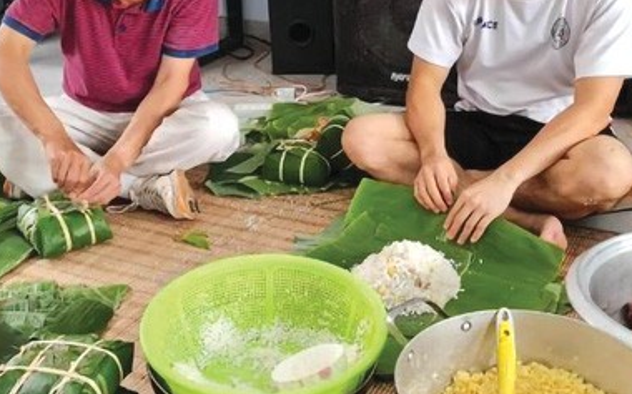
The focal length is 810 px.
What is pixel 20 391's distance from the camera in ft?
3.65

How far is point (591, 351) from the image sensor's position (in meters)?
1.07

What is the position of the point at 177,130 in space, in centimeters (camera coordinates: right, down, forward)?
(-32, -15, 190)

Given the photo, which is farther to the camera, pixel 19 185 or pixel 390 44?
pixel 390 44

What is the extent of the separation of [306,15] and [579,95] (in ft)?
5.13

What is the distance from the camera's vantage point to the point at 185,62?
1834 millimetres

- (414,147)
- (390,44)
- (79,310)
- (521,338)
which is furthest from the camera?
(390,44)

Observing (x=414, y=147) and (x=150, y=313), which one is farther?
(x=414, y=147)

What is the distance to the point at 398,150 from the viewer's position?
175 cm

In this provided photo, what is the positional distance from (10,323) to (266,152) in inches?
32.9

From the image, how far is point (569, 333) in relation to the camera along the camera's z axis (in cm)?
108

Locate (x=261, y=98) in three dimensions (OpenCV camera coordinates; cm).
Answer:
(-18, -34, 280)

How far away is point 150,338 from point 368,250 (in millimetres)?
520

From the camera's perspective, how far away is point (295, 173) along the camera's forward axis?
1968 millimetres

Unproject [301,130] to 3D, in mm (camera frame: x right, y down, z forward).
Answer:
(-36, -177, 2168)

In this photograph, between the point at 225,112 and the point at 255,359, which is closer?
the point at 255,359

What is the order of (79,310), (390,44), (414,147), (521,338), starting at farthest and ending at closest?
(390,44) > (414,147) > (79,310) > (521,338)

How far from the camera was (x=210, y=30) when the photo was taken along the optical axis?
1.84m

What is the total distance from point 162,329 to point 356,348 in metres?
0.27

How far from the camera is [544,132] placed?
1.53 meters

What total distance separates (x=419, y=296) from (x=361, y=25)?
1.43 meters

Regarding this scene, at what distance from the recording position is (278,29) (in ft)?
9.76

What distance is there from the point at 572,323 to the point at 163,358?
54 cm
